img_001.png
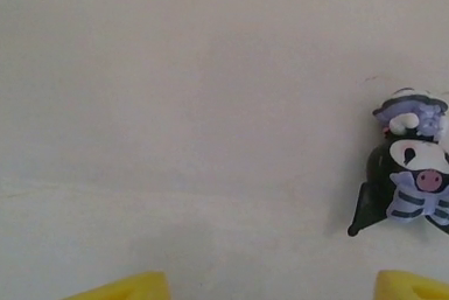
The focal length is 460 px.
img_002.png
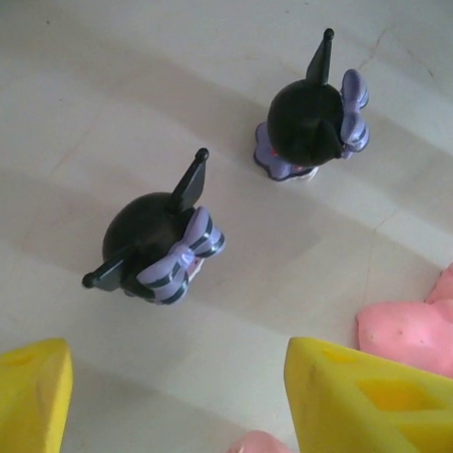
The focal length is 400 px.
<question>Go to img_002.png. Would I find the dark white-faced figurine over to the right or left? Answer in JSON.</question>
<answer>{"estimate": "left"}</answer>
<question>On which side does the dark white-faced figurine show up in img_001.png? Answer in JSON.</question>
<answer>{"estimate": "right"}</answer>
